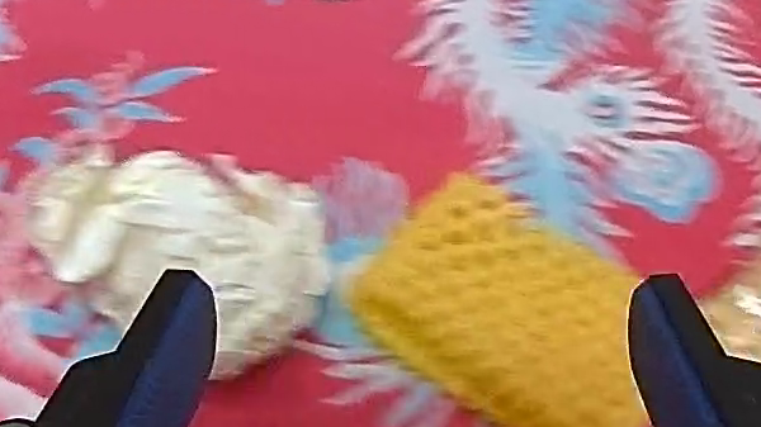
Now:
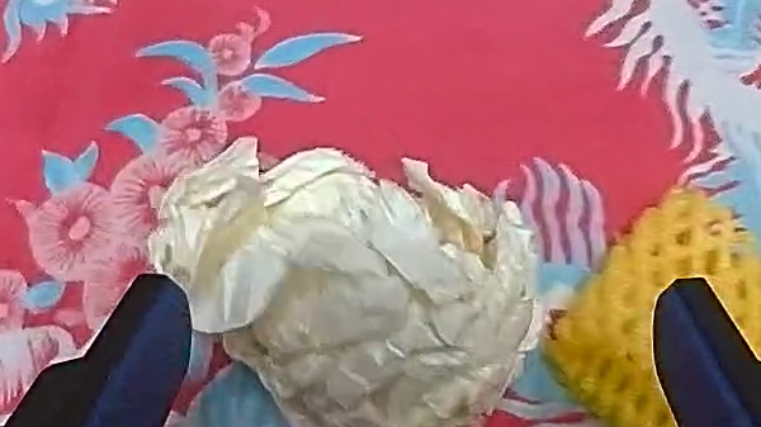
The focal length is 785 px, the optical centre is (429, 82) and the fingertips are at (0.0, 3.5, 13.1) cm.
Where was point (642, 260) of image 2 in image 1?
[420, 232]
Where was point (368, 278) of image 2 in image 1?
[175, 234]
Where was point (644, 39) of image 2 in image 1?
[451, 58]
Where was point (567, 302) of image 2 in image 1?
[366, 267]
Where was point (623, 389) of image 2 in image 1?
[410, 335]
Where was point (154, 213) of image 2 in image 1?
[34, 205]
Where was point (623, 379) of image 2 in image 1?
[409, 327]
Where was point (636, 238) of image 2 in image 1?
[419, 216]
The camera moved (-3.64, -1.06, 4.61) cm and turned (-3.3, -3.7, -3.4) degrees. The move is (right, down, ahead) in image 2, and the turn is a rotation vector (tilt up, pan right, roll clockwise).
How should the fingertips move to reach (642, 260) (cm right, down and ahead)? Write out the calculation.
In image 1: (420, 232)
Lens distortion: small
With the camera's turn undone = (420, 232) rotated by (3.3, 3.7, 3.4) degrees = (463, 186)
Disparity in x = 463 - 642 = -179 px
Pixels from centre = 463 - 429 = 34 px
Depth = (focal length · move right - pixels from centre · move ahead) / disparity = (785 · (-3.64) - 34 · 4.61) / (-179) = (-2857.4 - 156.74) / (-179) = -3014.14 / (-179) = 16.8 cm
Right of the camera ≈ 4.8 cm
Down from the camera ≈ 4.0 cm
Offset = (right, down, depth) - fingertips = (4.8, 4.0, 16.8) - (0.0, 3.5, 13.1) = (4.8, 0.5, 3.7) cm
Is that point where the fingertips would close? no
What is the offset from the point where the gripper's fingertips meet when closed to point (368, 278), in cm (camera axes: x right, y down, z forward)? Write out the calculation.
In image 1: (175, 234)
Lens distortion: too large to triangulate
Depth ≈ 11.2 cm
Right of the camera = (x - centre x) · depth / focal length = (368 - 429) · 11.2 / 785 = -0.9 cm
Down from the camera = (y - centre y) · depth / focal length = (278 - 82) · 11.2 / 785 = 2.8 cm
Offset = (right, down, depth) - fingertips = (-0.9, 2.8, 11.2) - (0.0, 3.5, 13.1) = (-0.9, -0.7, -1.9) cm
Is that point where the fingertips would close? maybe
